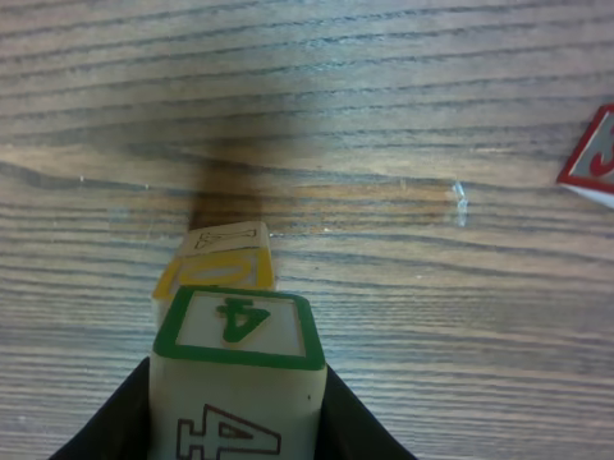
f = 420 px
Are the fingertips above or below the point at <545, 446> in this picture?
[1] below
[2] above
[2]
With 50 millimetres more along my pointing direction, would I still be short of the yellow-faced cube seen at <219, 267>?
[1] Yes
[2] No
[2]
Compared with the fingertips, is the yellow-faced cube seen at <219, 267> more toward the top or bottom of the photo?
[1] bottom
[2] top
[2]
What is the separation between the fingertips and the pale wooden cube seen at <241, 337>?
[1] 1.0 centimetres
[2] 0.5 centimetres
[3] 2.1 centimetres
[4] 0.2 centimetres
[3]
